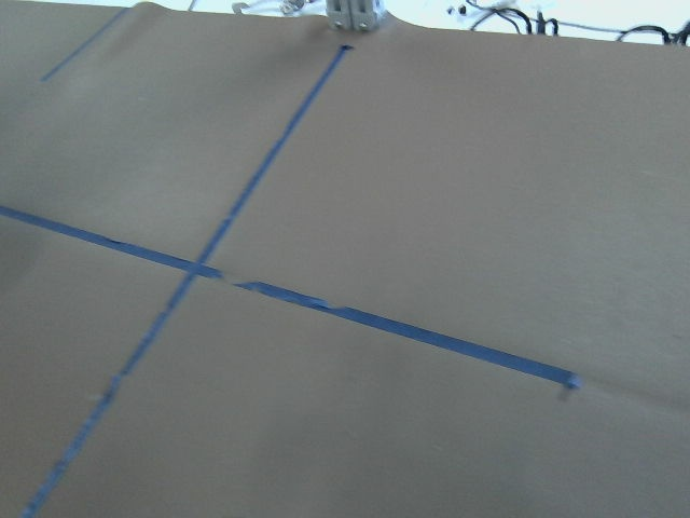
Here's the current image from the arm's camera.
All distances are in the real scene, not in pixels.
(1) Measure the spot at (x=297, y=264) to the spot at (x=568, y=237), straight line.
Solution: 218 millimeters
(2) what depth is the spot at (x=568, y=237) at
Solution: 391 millimeters
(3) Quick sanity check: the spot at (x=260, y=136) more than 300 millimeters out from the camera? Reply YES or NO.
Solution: YES
